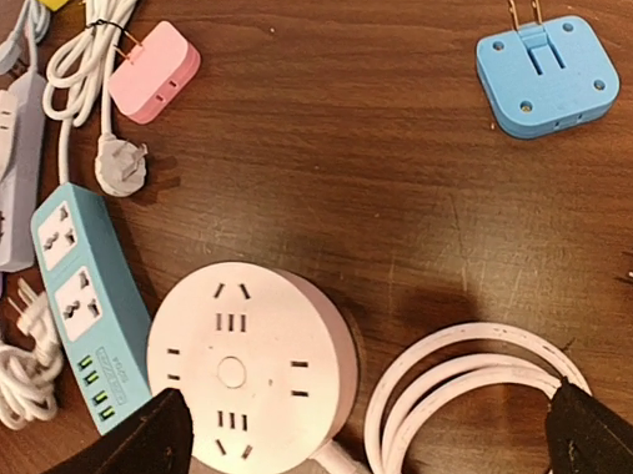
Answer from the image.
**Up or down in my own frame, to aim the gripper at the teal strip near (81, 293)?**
You'd move down.

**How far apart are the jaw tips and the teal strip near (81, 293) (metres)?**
My estimate: 0.197 metres.

